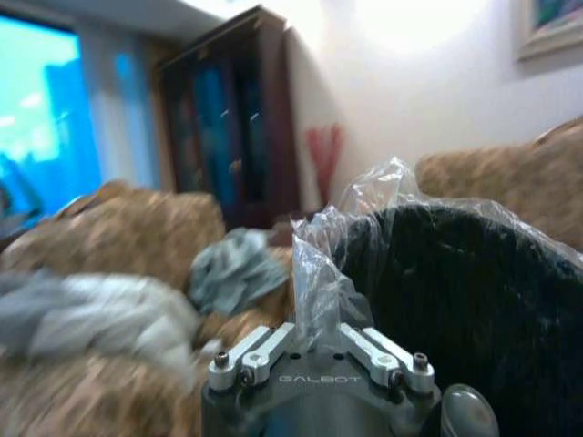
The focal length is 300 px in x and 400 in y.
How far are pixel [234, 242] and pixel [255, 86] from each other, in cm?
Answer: They're about 157.5 centimetres apart.
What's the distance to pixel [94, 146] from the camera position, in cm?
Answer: Approximately 303.5 centimetres.
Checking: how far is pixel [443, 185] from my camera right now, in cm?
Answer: 206.6 centimetres, roughly.
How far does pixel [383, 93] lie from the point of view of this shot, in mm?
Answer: Somewhere near 2514 millimetres.
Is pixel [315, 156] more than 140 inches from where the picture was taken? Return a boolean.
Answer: false
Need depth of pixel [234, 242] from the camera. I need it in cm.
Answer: Depth: 152.3 centimetres.
